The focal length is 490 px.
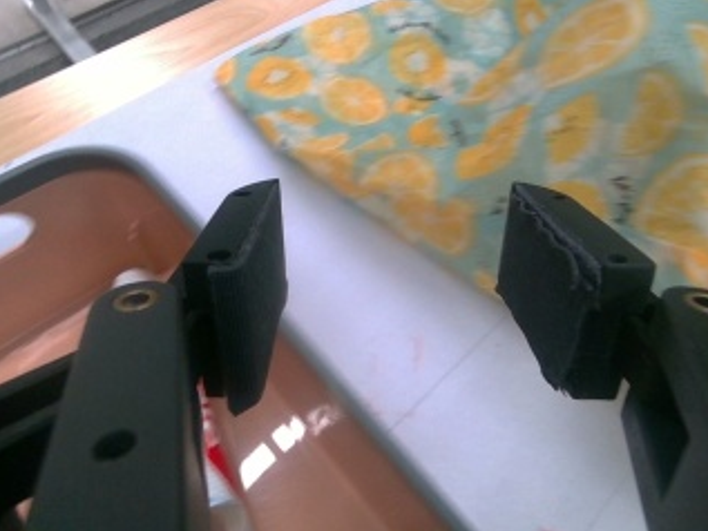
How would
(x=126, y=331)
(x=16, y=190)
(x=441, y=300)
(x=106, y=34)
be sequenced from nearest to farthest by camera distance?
1. (x=126, y=331)
2. (x=16, y=190)
3. (x=441, y=300)
4. (x=106, y=34)

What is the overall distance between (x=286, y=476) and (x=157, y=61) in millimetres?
359

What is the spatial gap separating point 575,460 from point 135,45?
18.11 inches

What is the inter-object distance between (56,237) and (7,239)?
0.283 ft

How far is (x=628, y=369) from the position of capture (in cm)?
8.2

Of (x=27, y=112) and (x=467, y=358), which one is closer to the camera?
(x=467, y=358)

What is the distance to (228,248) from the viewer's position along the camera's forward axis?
86 millimetres

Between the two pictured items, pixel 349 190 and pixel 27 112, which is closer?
pixel 349 190

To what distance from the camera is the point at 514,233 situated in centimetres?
11.0

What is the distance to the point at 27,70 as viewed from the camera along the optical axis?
1.342 metres

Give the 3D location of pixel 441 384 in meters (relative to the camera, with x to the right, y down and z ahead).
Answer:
(0.046, 0.062, 0.253)

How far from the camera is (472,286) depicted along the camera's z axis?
0.929 ft

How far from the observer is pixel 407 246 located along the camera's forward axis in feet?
0.977

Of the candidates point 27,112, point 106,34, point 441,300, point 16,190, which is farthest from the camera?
point 106,34

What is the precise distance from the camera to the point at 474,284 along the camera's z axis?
0.283 metres

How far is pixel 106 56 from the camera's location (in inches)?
16.57

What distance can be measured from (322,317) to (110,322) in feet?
0.661

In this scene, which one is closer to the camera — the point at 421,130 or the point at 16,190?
the point at 16,190

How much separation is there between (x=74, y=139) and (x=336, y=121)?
186 millimetres

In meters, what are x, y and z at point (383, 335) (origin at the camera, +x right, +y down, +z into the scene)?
(0.016, 0.039, 0.267)

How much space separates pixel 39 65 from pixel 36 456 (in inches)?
64.52

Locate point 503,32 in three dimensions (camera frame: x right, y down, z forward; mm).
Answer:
(122, -190, 390)

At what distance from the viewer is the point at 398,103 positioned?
349 millimetres
